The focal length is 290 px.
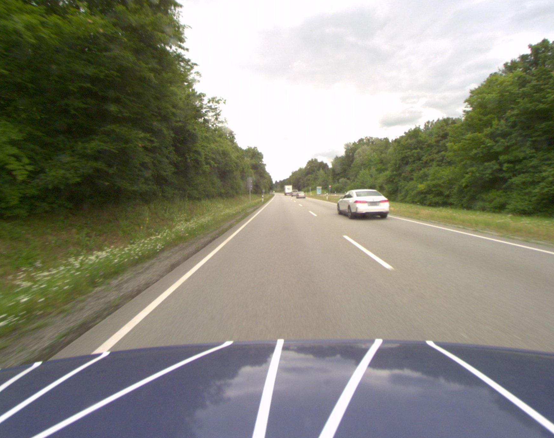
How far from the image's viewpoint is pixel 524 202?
61.2 ft

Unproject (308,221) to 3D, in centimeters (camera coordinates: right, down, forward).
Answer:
(166, 8, 1547)

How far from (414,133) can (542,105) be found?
24480mm

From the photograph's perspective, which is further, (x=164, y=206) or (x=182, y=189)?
(x=182, y=189)

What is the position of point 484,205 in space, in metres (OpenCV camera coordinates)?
(15.95, -1.05, 22.07)

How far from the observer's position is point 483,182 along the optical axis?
24339mm

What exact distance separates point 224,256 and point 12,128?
686 cm

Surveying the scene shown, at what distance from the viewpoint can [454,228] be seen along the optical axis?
38.3 feet

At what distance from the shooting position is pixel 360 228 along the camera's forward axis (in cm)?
1228

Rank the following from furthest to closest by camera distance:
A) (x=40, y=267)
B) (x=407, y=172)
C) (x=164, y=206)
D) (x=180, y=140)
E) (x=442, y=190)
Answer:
1. (x=407, y=172)
2. (x=442, y=190)
3. (x=180, y=140)
4. (x=164, y=206)
5. (x=40, y=267)

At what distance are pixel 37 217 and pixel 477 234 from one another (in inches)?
540

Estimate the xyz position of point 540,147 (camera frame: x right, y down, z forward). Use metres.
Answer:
(18.40, -5.00, 19.68)

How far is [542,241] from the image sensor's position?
27.9ft

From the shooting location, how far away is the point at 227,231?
12.5m

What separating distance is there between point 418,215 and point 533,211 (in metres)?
7.57

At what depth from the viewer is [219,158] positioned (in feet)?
101

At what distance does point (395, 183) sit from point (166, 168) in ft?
121

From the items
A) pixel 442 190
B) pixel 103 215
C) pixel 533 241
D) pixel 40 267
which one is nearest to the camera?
pixel 40 267

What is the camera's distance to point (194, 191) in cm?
2405

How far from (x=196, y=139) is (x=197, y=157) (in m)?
1.78

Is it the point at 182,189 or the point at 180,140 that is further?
the point at 182,189

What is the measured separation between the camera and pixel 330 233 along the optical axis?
437 inches

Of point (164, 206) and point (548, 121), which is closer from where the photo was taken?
point (164, 206)
